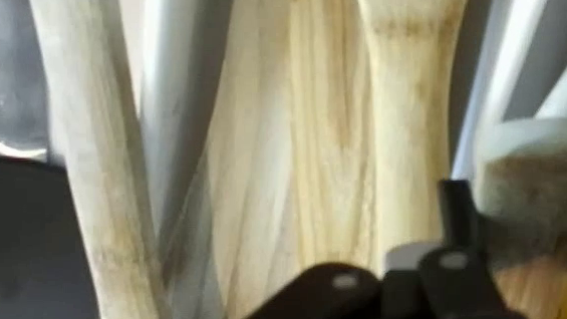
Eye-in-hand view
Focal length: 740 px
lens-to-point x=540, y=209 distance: 147 mm.
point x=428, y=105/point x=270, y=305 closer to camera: Point x=270, y=305.
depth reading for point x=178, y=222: 235 mm.
